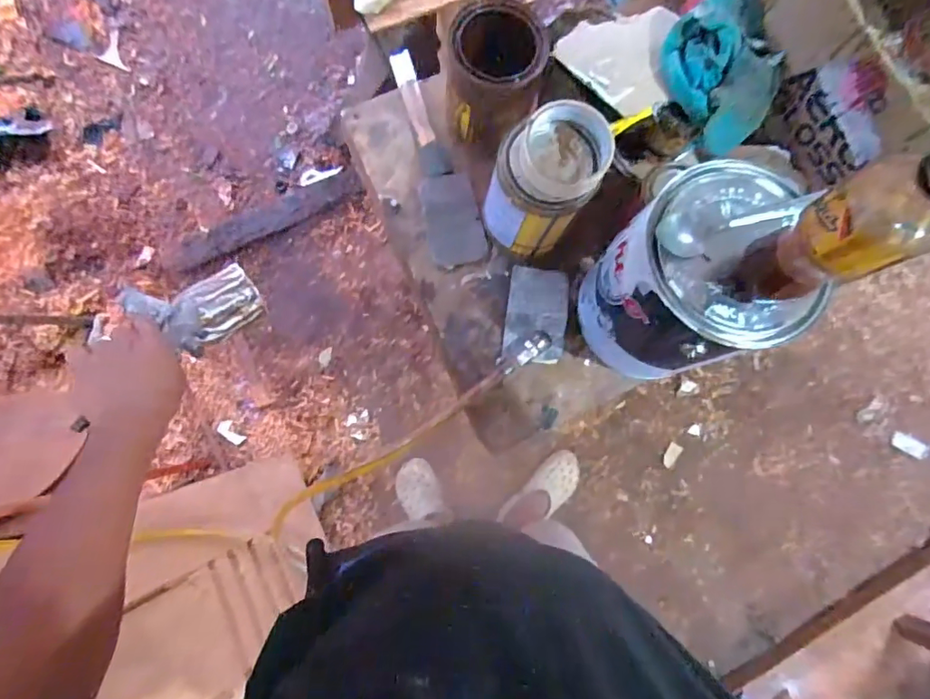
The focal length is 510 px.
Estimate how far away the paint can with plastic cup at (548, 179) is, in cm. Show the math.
Edge pixels: (596, 109), (493, 241)
Physical size across the line of sight ≈ 18.0 cm
Size in the image = √((596 − 493)² + (241 − 109)²) = 167 px
Depth = focal length × physical size ÷ size in the image = 510 × 18.0 ÷ 167 = 55.0 cm
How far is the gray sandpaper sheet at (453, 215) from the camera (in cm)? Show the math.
Edge pixels: (440, 175), (465, 265)
Physical size across the line of sight ≈ 11.6 cm
Size in the image = √((465 − 440)² + (265 − 175)²) = 93 px
Depth = focal length × physical size ÷ size in the image = 510 × 11.6 ÷ 93 = 63.6 cm
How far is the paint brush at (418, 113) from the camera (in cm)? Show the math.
Edge pixels: (397, 51), (439, 176)
Physical size across the line of sight ≈ 16.7 cm
Size in the image = √((439 − 397)² + (176 − 51)²) = 132 px
Depth = focal length × physical size ÷ size in the image = 510 × 16.7 ÷ 132 = 64.5 cm
